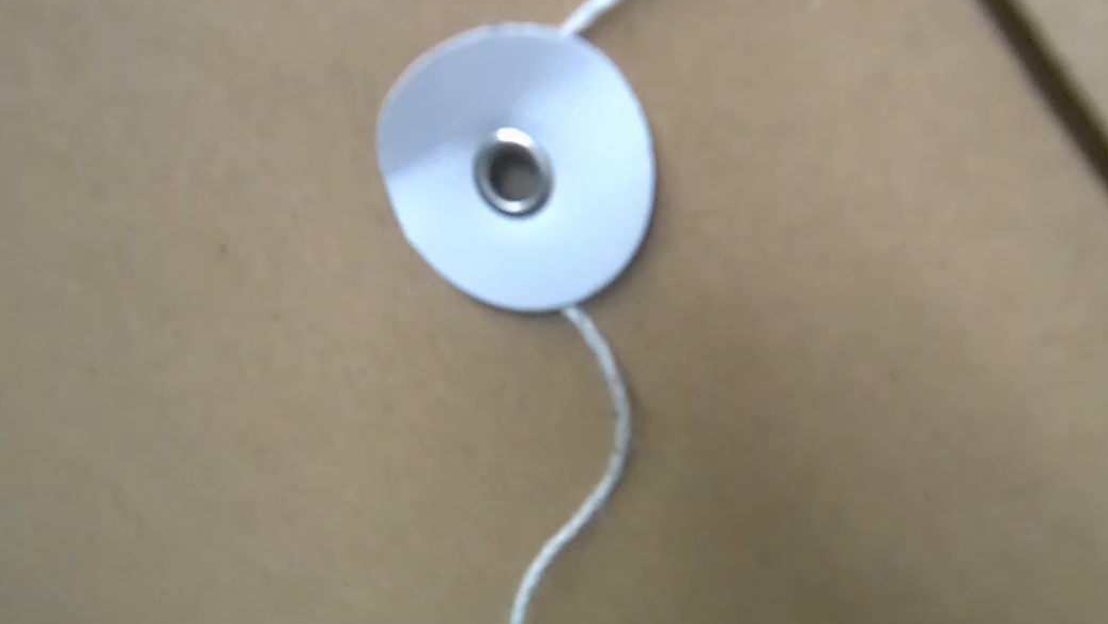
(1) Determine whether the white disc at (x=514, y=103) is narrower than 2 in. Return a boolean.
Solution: True
